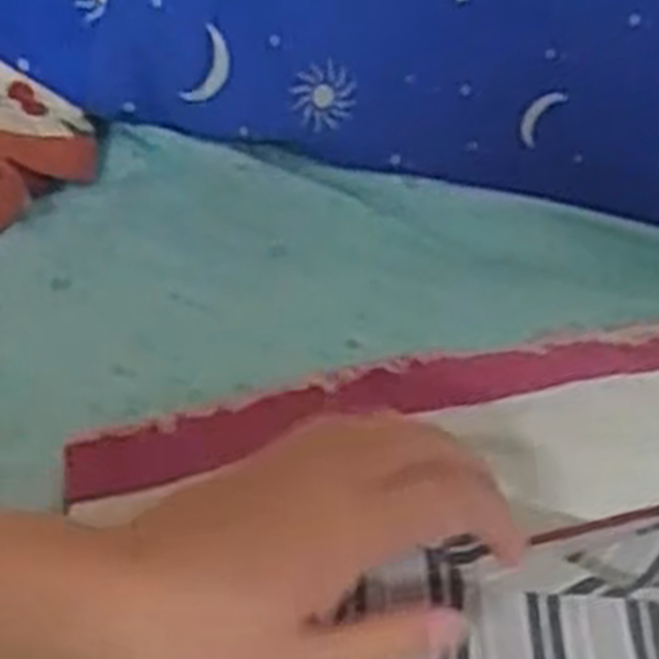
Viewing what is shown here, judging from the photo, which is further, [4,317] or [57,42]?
[57,42]

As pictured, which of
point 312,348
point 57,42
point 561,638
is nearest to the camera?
point 561,638

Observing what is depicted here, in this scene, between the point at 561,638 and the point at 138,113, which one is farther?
the point at 138,113

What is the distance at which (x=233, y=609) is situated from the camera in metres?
0.385

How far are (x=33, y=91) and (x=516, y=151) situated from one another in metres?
0.283

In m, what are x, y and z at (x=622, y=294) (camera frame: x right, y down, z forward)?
(0.157, -0.019, 0.683)

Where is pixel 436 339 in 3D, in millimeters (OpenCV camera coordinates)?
(53, 5, 624)

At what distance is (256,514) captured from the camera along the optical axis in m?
0.405

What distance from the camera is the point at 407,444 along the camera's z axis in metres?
0.418

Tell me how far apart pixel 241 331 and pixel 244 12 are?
19.5 cm

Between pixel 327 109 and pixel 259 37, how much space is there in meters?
0.055

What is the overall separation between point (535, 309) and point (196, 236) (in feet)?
0.603

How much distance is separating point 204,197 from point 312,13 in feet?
0.385

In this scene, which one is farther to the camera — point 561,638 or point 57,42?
point 57,42

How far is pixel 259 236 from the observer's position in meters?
0.668

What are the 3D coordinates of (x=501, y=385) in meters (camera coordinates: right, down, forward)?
(0.081, 0.026, 0.598)

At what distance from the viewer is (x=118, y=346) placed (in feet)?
2.069

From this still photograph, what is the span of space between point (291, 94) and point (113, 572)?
15.18 inches

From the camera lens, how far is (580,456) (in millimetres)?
571

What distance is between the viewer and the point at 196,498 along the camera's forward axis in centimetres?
42.0

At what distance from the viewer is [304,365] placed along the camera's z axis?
61.2 centimetres

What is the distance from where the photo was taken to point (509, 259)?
27.49 inches

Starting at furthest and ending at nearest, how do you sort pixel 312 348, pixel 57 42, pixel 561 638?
pixel 57 42 → pixel 312 348 → pixel 561 638
